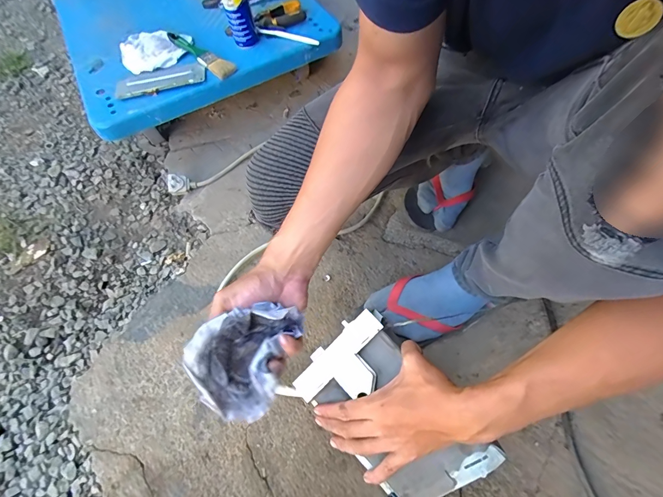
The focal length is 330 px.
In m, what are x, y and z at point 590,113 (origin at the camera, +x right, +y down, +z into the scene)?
(0.163, -0.085, 0.209)

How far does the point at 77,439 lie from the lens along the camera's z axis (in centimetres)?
51.3

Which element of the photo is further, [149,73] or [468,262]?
[149,73]

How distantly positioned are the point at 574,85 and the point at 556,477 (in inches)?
21.28

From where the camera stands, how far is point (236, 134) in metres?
0.847

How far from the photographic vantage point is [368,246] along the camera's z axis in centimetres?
68.0

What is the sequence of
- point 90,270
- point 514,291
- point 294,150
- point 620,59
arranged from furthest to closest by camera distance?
point 90,270
point 294,150
point 514,291
point 620,59

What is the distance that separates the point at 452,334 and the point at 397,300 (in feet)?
0.393

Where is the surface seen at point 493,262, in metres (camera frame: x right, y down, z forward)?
(0.203, 0.018, 0.417)

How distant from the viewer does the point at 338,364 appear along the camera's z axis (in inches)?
17.55

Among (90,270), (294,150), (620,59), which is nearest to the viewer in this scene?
(620,59)

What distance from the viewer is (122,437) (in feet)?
1.667

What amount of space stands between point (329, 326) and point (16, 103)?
1069 mm

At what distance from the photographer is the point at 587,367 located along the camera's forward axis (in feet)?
1.026

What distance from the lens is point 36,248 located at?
697 mm

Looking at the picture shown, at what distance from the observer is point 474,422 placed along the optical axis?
13.37 inches

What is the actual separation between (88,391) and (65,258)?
302 mm

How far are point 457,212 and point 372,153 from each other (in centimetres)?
38.3

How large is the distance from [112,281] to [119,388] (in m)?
0.226

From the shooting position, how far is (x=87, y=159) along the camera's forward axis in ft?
2.709

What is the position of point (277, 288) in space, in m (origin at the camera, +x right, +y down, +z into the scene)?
(-0.064, 0.047, 0.395)

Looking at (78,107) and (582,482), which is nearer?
(582,482)
